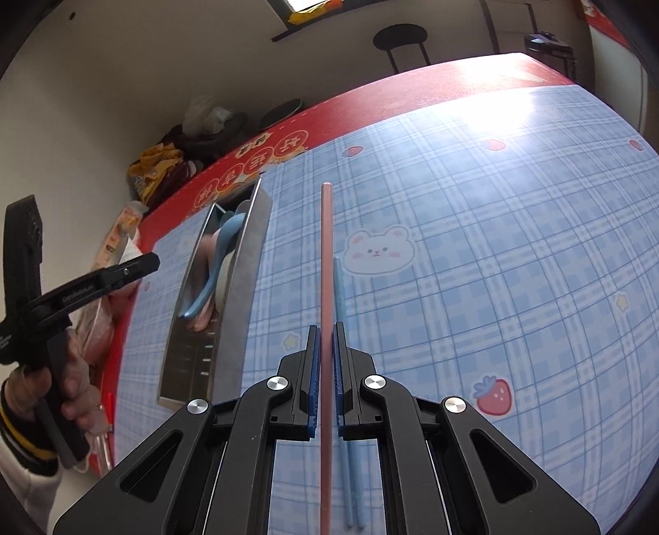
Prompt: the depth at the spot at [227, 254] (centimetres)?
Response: 27.7

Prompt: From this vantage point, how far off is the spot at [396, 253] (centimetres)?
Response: 20.8

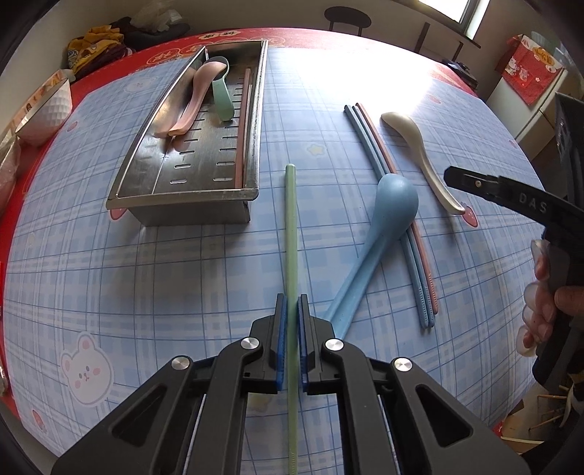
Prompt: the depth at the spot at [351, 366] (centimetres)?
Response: 6.3

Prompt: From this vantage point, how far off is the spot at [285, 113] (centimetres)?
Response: 20.0

